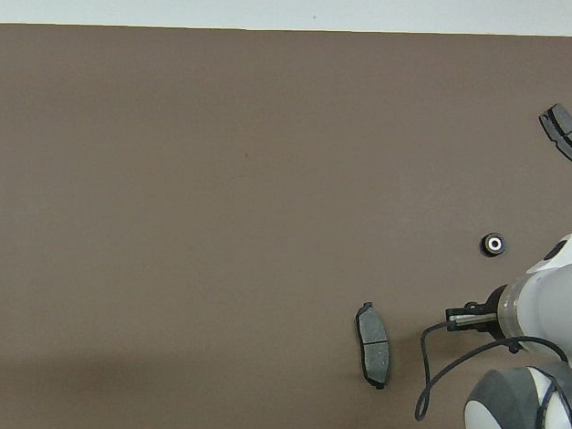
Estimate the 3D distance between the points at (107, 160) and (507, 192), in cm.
57.6
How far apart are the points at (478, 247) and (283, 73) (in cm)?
38.0
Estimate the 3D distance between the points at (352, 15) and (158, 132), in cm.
34.1
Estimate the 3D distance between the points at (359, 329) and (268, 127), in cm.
31.7
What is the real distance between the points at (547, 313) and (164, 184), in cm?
53.5
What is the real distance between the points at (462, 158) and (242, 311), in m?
0.388
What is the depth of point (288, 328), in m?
0.872
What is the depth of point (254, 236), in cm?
88.9
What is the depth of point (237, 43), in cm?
92.7
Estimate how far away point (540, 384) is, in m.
0.531
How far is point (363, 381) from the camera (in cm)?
86.0
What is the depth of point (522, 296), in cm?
61.8
